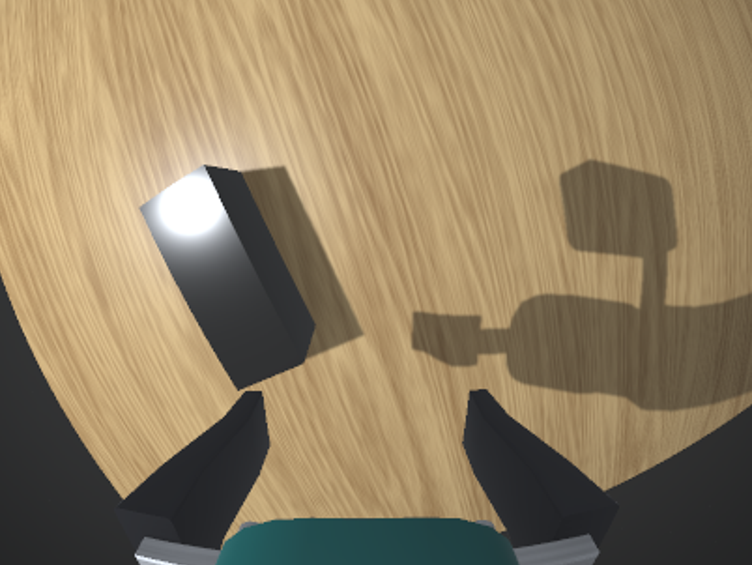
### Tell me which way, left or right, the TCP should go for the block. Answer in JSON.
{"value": "left"}

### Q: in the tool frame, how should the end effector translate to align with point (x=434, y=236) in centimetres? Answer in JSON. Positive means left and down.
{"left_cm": -4.0, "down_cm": -4.7}

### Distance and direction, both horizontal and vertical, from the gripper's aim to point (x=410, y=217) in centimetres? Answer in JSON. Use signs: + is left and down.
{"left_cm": -2.6, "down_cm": -5.8}

